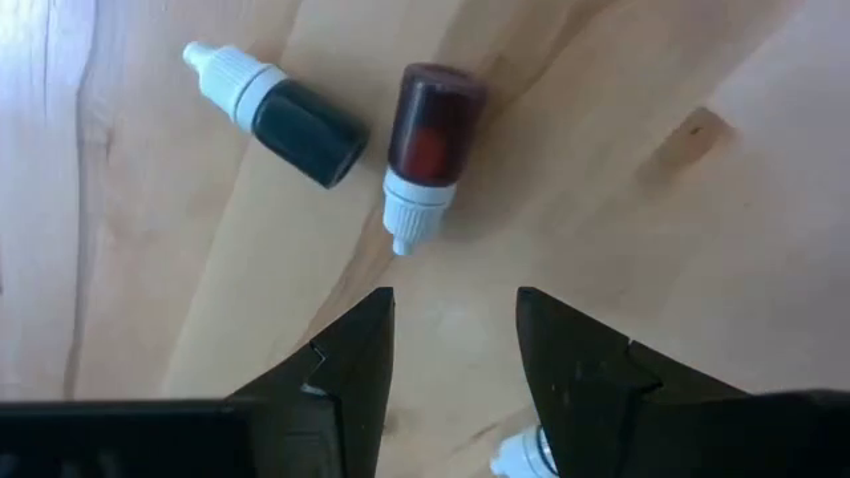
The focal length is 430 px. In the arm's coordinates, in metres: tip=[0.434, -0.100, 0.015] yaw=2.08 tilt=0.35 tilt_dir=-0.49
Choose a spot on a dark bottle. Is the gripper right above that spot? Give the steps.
Dark bottle: at (314, 134)
Where the gripper would land: (480, 265)
Error right in the picture ~ -0.041 m
Error up in the picture ~ 0.039 m
Picture right, in the arm's axes = (cos(yaw), sin(yaw)) = (cos(2.08), sin(2.08)) = (-0.487, 0.873)
Picture up, in the arm's axes = (-sin(yaw), cos(yaw)) = (-0.873, -0.487)
Move = error right * picture right + error up * picture up = -0.041 * (-0.487, 0.873) + 0.039 * (-0.873, -0.487) = (-0.014, -0.055) m
New position = tip + move = (0.434, -0.100) + (-0.014, -0.055) = (0.420, -0.155) m
Length of the move = sqrt((-0.014)**2 + (-0.055)**2) = 0.057 m
Lined up (within 0.02 m)? 0.057 >= 0.02, so no
